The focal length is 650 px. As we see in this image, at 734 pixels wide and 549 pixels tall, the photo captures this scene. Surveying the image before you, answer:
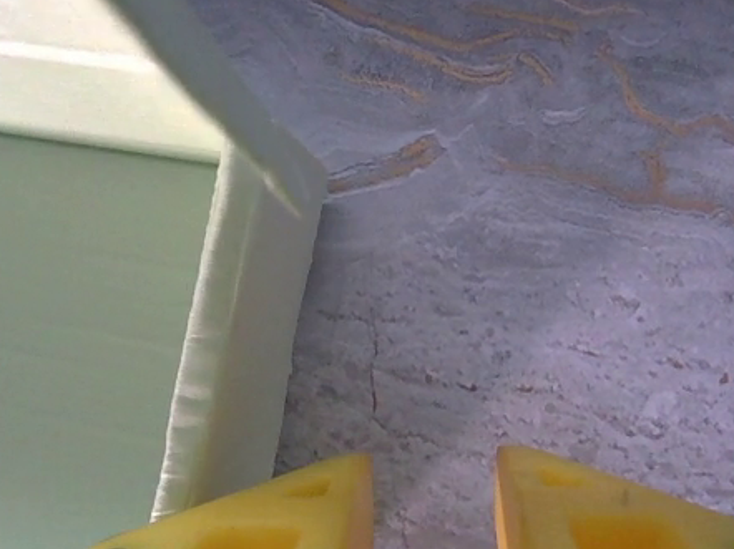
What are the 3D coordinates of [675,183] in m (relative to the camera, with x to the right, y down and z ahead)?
(0.059, -0.018, 0.119)

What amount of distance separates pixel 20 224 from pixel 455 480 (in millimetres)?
96

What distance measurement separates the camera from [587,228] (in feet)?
0.400

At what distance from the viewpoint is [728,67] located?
0.118 meters

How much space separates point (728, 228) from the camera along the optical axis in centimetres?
11.8

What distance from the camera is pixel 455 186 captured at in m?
0.126

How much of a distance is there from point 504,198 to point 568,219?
0.013m

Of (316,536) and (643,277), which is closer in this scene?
(316,536)

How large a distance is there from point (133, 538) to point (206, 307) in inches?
1.04

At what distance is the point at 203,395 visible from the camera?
0.083m

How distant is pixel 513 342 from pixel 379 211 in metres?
0.037

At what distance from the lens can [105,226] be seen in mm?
126

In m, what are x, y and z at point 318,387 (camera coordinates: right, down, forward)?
(-0.009, 0.022, 0.130)

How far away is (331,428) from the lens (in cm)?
13.0

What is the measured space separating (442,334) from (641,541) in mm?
60

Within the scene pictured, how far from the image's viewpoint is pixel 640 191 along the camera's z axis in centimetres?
12.0

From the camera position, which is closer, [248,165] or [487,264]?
[248,165]

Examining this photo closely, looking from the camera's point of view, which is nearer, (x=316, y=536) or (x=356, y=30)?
(x=316, y=536)

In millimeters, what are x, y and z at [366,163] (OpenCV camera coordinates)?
(0, -22, 129)

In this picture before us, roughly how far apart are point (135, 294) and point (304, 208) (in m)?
0.038

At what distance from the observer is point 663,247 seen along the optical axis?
0.120 metres
